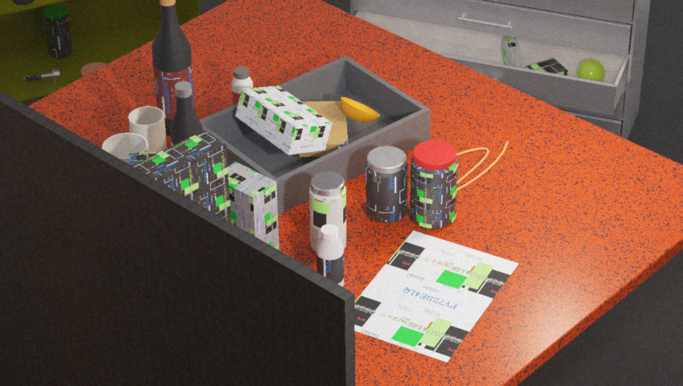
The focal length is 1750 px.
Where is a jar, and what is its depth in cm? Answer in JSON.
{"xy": [387, 184], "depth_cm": 316.5}
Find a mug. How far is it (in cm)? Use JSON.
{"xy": [149, 126], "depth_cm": 333.4}
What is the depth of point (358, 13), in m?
4.729
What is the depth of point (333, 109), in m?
3.433
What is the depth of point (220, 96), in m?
3.578
